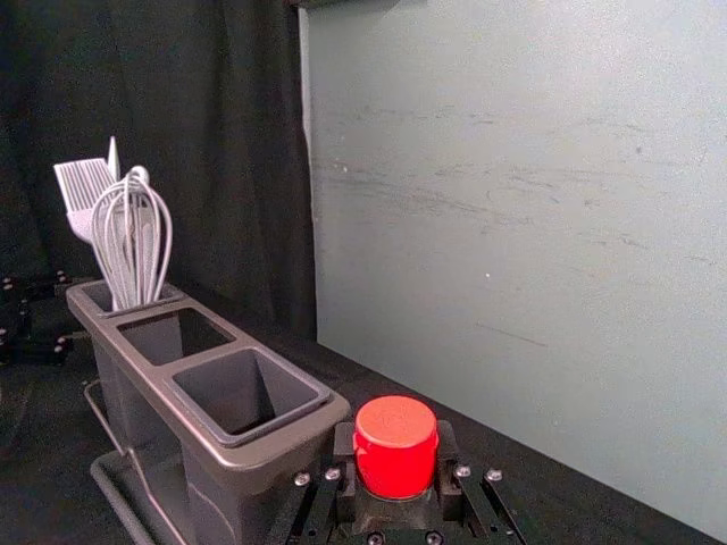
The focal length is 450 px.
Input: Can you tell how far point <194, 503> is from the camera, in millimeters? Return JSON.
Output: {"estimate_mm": 223}
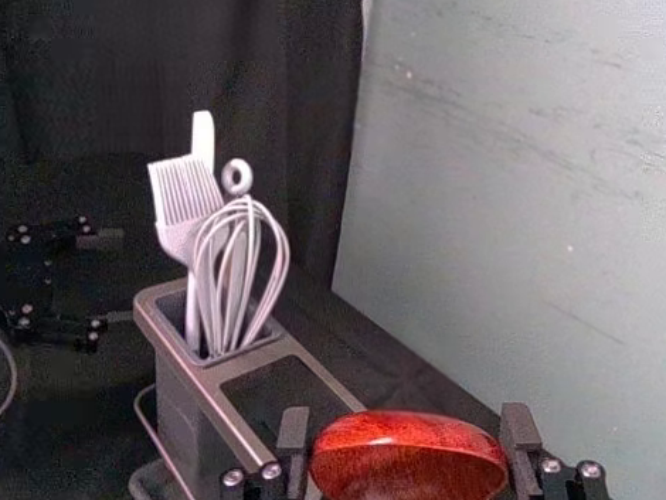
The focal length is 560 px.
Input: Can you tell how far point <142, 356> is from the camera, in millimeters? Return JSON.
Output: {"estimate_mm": 504}
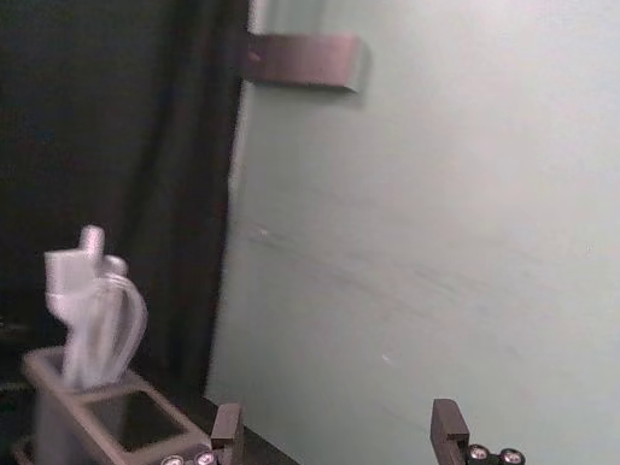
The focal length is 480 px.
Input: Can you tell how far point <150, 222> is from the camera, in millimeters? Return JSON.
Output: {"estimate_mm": 956}
